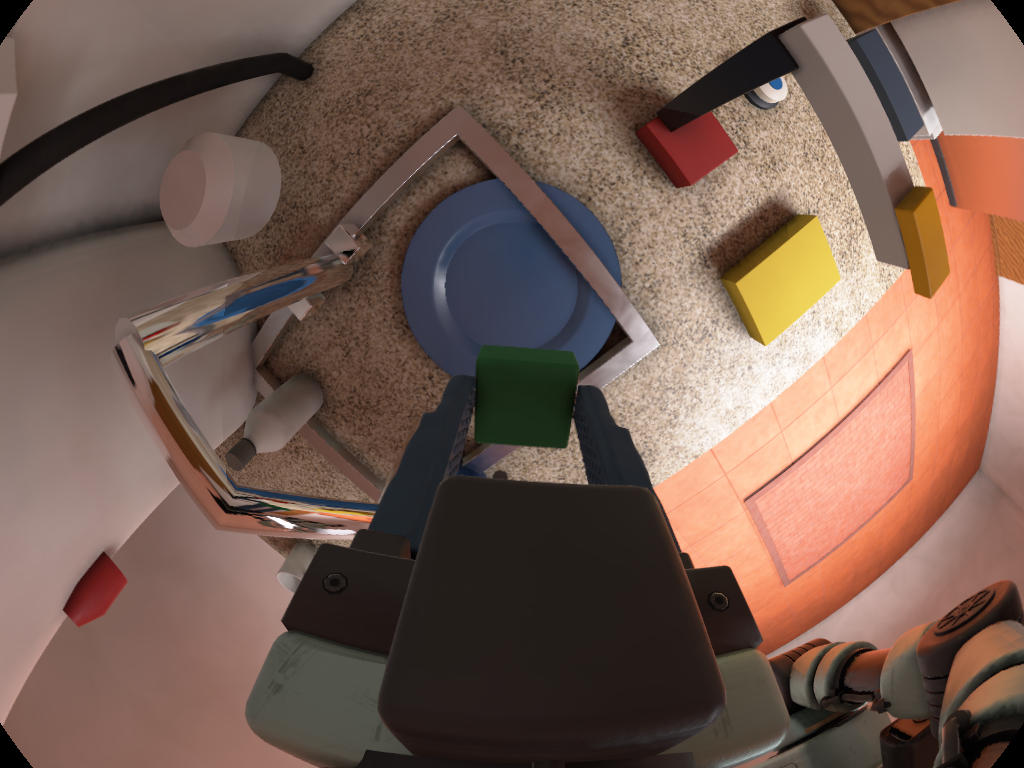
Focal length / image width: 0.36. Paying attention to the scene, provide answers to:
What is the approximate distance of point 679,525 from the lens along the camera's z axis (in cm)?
188.4

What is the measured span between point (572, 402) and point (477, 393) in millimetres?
43

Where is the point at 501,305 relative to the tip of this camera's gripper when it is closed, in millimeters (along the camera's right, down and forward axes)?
(-20, -107, 300)

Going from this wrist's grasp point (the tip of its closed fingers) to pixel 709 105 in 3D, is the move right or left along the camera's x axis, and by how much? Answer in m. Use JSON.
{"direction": "right", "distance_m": 0.170}

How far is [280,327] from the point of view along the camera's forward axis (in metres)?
0.468

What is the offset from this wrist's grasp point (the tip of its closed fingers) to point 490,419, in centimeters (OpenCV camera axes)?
(-1.6, 1.1, 0.3)

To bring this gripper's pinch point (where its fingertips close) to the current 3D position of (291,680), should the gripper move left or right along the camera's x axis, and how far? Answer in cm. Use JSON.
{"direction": "left", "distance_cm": 3.6}

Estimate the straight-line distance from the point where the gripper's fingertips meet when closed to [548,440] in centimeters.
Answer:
2.5

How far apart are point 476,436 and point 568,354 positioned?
0.193ft

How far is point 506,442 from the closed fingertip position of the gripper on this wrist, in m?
0.025

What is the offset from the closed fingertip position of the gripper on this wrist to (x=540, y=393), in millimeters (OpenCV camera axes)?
(7, -2, -3)

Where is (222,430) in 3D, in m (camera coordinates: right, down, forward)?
(-0.460, 0.074, 0.460)

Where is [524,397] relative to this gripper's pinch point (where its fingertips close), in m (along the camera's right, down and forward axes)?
(0.000, 0.000, -0.002)

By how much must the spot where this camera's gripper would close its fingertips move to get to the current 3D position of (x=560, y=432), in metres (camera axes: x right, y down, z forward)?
(0.017, 0.017, 0.005)

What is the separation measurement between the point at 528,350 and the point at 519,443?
0.045 meters

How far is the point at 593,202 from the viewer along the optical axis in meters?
0.414

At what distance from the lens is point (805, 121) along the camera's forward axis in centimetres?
32.8

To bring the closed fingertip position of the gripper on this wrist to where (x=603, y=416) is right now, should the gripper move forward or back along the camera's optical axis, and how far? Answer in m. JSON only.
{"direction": "back", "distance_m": 0.032}

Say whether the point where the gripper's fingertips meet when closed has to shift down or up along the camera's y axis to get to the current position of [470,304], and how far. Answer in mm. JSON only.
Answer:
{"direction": "up", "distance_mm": 109}

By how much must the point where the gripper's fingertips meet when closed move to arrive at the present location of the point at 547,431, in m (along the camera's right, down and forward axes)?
(0.011, 0.017, 0.005)
